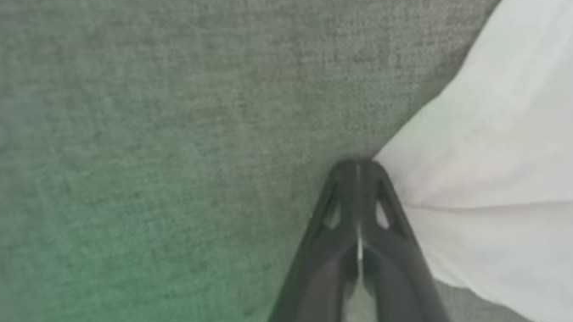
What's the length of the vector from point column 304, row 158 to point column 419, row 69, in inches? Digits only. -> 1.2
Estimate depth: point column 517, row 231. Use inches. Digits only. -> 3.9
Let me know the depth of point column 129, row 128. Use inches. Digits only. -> 3.4
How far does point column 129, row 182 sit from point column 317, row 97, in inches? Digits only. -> 1.6
